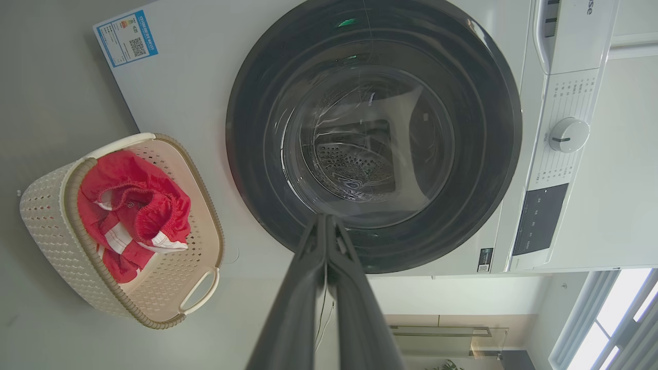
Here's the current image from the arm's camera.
Find the difference in distance from the camera, the spot at pixel (405, 217) versus the spot at pixel (220, 104).
[A] 64 mm
[B] 126 mm
[C] 248 mm
[D] 32 mm
Answer: [A] 64 mm
Depth check: which is nearer the camera, the spot at pixel (67, 44) or the spot at pixel (588, 98)?
[A] the spot at pixel (67, 44)
[B] the spot at pixel (588, 98)
Answer: [B] the spot at pixel (588, 98)
Say the depth of the spot at pixel (318, 148).
[A] 1109 mm
[B] 723 mm
[C] 1703 mm
[D] 471 mm
Answer: [D] 471 mm
I'd like to know which is nearer the camera: the spot at pixel (225, 71) or the steel drum near (354, 164).
[A] the steel drum near (354, 164)
[B] the spot at pixel (225, 71)
Answer: [B] the spot at pixel (225, 71)
Check whether the distance from the camera to the spot at pixel (140, 75) is below 560 mm.
[A] Yes
[B] No
Answer: [A] Yes
What's the length of the vector from the spot at pixel (588, 98) to the spot at pixel (318, 148)?
[A] 399 mm
[B] 838 mm
[C] 1761 mm
[D] 3700 mm
Answer: [A] 399 mm
